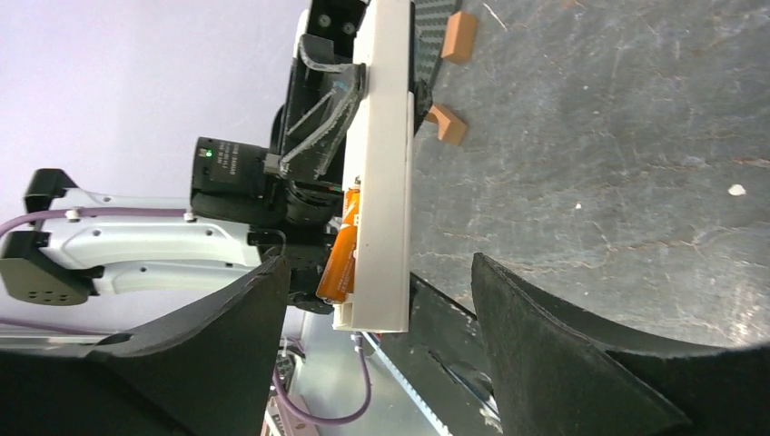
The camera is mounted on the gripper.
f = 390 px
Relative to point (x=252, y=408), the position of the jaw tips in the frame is higher.
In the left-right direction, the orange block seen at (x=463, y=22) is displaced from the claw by 9.6 centimeters right.
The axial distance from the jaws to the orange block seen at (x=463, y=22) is 38.3 centimeters.
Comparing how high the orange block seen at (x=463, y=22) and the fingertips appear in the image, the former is higher.
